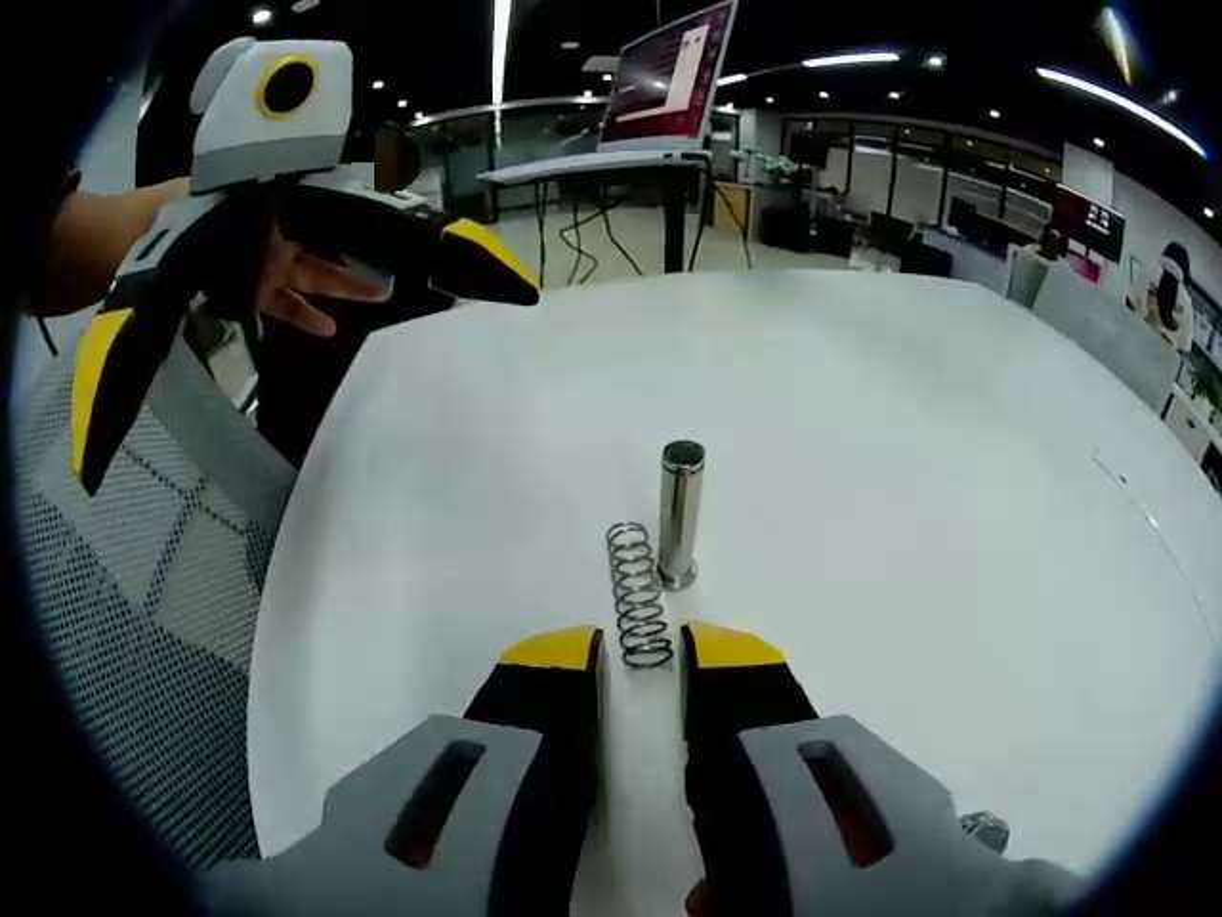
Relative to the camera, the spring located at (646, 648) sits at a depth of 0.116 metres.
